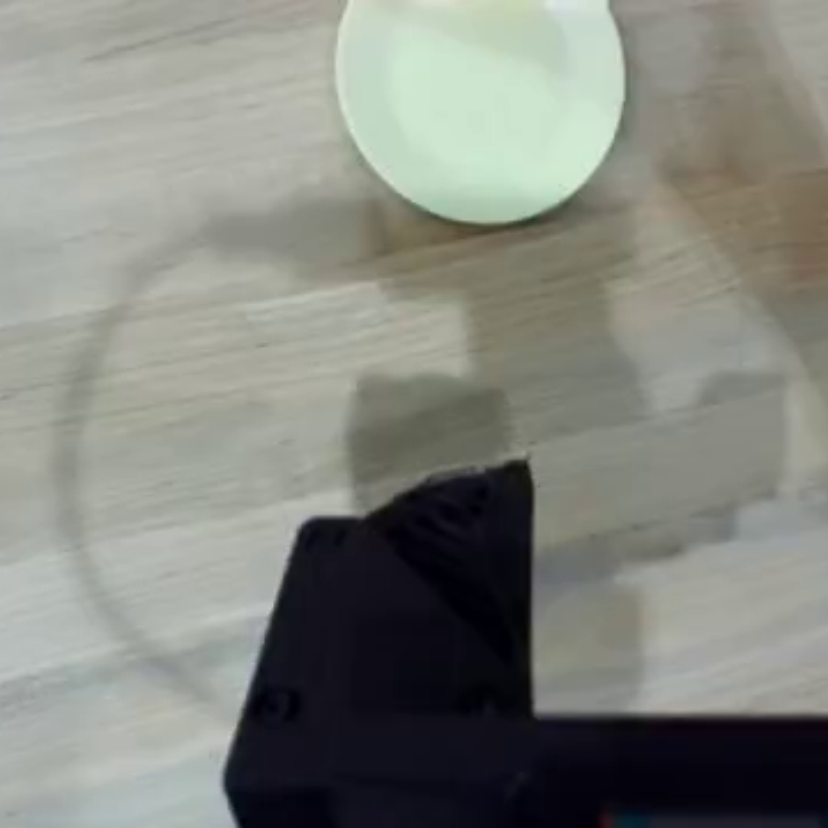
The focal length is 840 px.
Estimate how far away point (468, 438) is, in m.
0.360
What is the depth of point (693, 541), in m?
0.383
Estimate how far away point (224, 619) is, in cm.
35.5
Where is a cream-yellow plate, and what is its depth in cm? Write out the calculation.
Pixel: (481, 81)
Opposite edges: (343, 111), (619, 111)
Apparent size = 619 - 343 = 276 px
True size: about 11.0 cm
Distance from the camera = focal length * true size / apparent size = 840 * 11.0 / 276 = 33.5 cm
